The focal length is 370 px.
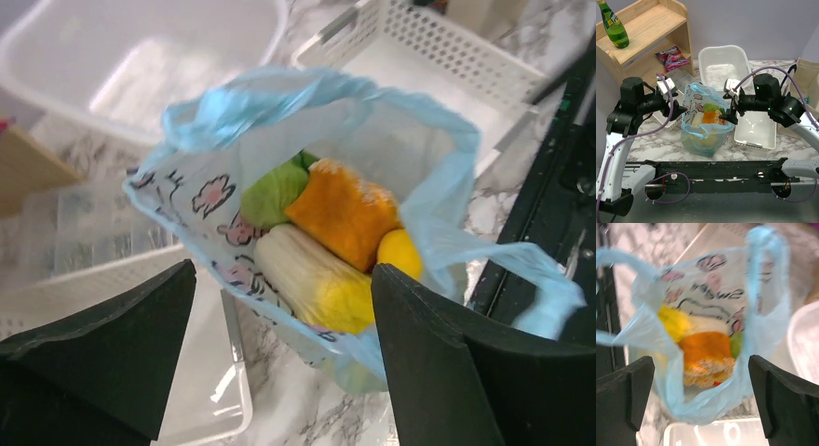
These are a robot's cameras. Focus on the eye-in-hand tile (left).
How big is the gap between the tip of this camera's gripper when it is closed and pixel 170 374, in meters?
0.055

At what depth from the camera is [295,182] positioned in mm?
432

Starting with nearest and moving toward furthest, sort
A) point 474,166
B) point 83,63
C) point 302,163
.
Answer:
point 474,166, point 302,163, point 83,63

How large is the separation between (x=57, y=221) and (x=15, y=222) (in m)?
0.092

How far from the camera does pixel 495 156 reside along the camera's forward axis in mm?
426

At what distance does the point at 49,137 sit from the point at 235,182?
42.2cm

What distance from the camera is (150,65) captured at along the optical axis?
62.4 centimetres

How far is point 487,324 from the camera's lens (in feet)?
0.277

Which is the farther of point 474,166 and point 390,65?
point 390,65

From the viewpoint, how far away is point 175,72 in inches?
24.25

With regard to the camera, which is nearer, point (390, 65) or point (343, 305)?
point (343, 305)

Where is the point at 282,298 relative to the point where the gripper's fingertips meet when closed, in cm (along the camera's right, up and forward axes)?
(-1.4, -6.3, 26.7)

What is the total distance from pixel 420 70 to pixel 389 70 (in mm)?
49

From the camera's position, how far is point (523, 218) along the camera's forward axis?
19.42 inches

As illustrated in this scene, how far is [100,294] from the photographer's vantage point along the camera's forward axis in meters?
0.471

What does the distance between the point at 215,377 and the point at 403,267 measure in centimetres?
26.6

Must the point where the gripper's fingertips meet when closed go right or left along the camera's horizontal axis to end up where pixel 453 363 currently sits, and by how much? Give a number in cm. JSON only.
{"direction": "right", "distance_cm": 3.8}

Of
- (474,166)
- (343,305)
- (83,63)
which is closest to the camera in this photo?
(474,166)

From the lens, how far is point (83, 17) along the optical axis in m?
0.545

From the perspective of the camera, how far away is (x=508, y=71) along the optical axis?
499 mm

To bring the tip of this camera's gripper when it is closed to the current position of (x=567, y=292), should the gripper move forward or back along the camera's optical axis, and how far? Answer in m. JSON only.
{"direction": "forward", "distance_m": 0.037}

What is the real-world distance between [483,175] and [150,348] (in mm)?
525

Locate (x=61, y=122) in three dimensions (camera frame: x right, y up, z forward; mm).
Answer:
(-399, 176, 600)

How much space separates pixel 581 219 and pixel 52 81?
76.2cm

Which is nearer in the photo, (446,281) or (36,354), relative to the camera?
(36,354)

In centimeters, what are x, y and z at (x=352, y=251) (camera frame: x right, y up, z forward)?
(5.3, -2.4, 37.0)

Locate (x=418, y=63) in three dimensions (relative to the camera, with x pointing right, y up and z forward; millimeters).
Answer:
(190, 267, 588)
